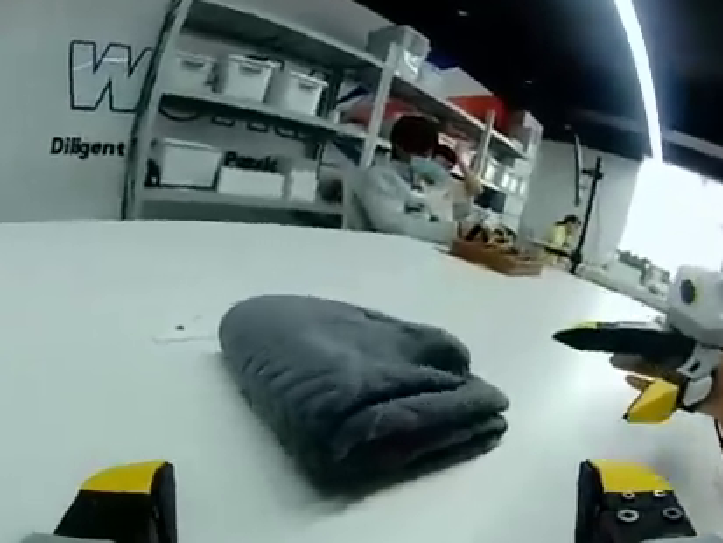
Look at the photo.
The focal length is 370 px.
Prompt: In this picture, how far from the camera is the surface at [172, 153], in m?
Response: 1.89 metres.

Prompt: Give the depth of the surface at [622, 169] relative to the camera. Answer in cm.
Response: 451 centimetres.

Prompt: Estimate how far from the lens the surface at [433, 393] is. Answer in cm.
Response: 25 centimetres.

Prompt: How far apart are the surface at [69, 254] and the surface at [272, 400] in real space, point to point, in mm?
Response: 501 millimetres.

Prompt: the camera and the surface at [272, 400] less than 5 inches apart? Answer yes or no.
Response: No.

